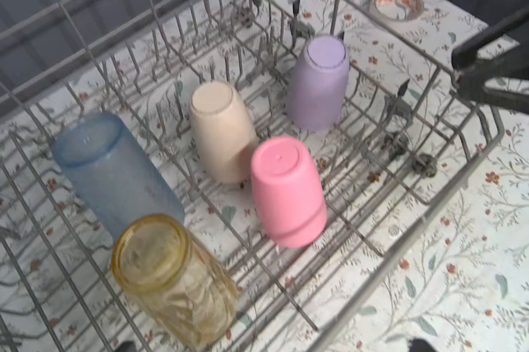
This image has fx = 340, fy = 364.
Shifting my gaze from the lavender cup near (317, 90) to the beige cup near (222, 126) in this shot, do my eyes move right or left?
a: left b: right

a

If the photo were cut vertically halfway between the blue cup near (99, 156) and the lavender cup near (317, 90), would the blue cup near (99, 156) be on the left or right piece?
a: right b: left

b

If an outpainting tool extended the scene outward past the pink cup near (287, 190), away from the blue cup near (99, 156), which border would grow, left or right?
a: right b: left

a

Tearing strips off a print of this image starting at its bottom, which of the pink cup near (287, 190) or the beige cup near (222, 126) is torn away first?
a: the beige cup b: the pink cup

b

